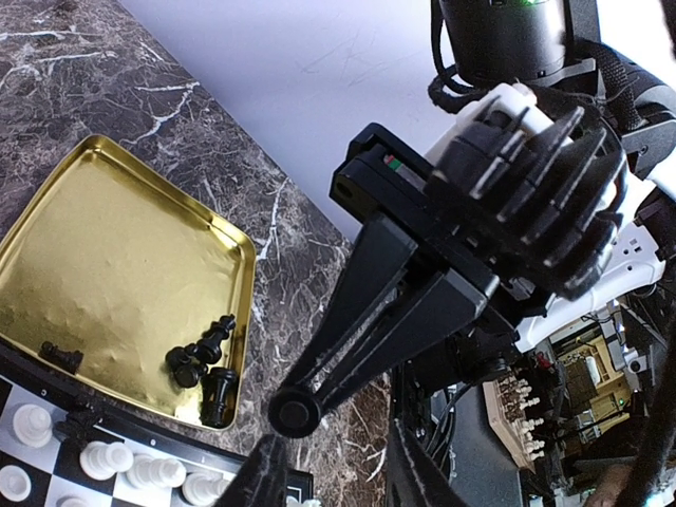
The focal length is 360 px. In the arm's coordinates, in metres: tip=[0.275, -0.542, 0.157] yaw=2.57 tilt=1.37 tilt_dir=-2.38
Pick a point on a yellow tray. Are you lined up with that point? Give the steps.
Yellow tray: at (120, 268)
Where the gripper would land, going straight down: (156, 481)
Offset right in the image ≈ -0.059 m
Offset up in the image ≈ 0.120 m
Image right, in the arm's axes = (cos(yaw), sin(yaw)) = (cos(2.57), sin(2.57)) = (-0.841, 0.541)
Image up, in the arm's axes = (-sin(yaw), cos(yaw)) = (-0.541, -0.841)
Move = offset right · image right + offset up · image up = -0.059 · (-0.841, 0.541) + 0.120 · (-0.541, -0.841) = (-0.015, -0.133) m
Goal = tip + move = (0.275, -0.542) + (-0.015, -0.133) = (0.260, -0.675) m
Distance to move = √((-0.015)² + (-0.133)²) = 0.134 m
Lined up (within 0.02 m)? 0.134 ≥ 0.02, so no
